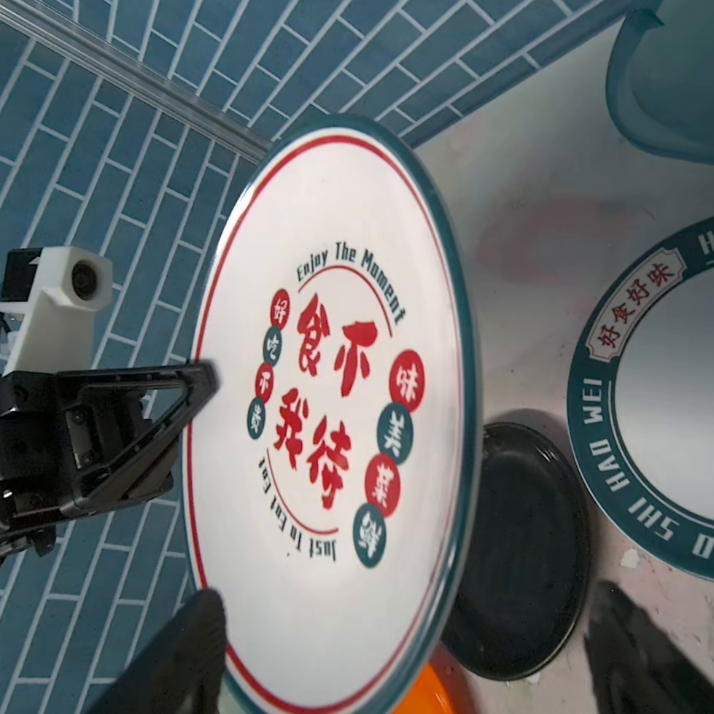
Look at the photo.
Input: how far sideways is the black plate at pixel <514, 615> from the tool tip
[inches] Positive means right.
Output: 3.1
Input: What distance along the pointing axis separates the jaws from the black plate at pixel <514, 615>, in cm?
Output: 14.4
